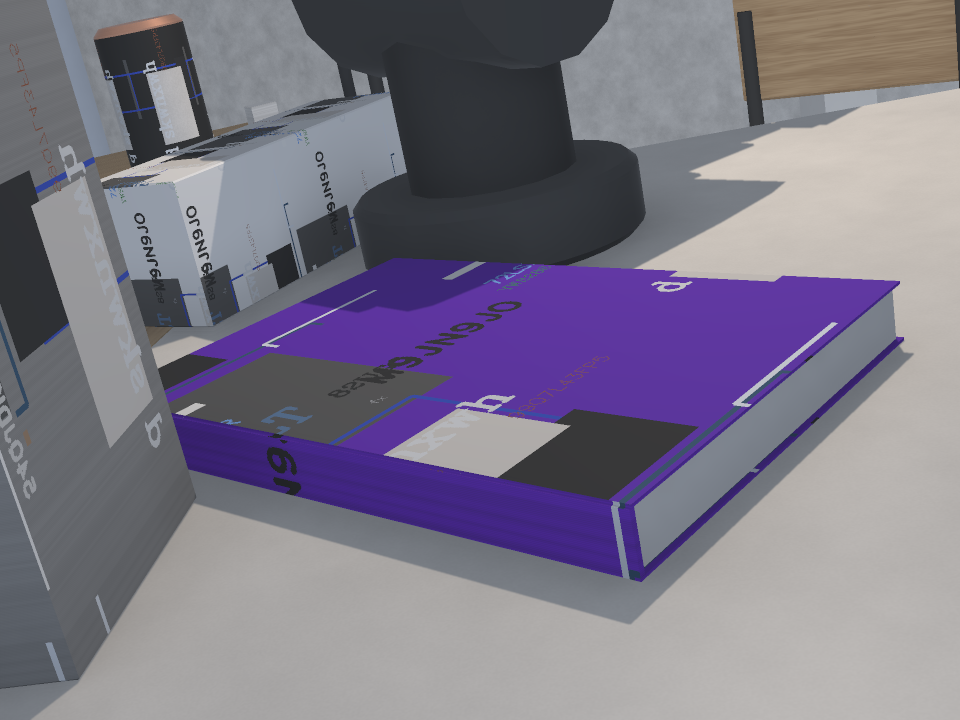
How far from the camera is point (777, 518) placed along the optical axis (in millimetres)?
302

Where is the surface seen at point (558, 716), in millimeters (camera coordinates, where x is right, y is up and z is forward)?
(16, -73, 245)

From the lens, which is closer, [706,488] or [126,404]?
[706,488]

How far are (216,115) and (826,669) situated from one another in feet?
13.901

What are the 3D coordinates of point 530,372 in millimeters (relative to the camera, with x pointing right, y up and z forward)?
(16, -4, 373)

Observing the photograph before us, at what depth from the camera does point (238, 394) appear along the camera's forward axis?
405 mm

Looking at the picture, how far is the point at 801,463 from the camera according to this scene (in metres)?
0.327

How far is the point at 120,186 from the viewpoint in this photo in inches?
21.85

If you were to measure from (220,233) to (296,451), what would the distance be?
23.1cm

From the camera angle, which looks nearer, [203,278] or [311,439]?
[311,439]

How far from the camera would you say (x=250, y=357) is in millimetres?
441

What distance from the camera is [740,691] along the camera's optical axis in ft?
0.794

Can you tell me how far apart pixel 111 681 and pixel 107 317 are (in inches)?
4.02

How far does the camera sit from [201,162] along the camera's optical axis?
1.887 ft

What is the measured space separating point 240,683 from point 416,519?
0.074 m

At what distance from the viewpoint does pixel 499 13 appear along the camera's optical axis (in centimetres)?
50.7

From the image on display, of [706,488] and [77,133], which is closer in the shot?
[706,488]

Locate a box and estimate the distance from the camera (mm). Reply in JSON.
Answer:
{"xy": [250, 207], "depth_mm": 580}
